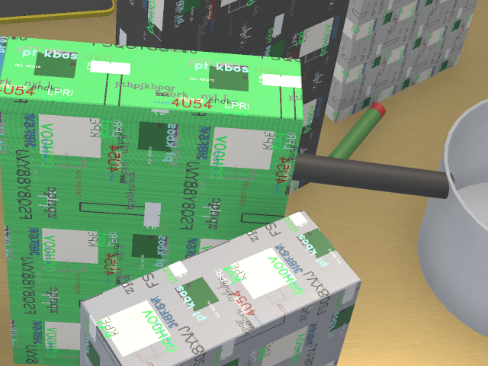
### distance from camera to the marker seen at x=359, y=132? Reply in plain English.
The range from the camera to the marker seen at x=359, y=132 is 111.4 cm.

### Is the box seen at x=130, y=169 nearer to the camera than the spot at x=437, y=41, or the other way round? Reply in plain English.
Between the box seen at x=130, y=169 and the spot at x=437, y=41, the nearer to the camera turns out to be the box seen at x=130, y=169.

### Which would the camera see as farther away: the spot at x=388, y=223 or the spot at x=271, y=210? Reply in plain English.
Between the spot at x=271, y=210 and the spot at x=388, y=223, the one that lies farther from the camera is the spot at x=388, y=223.

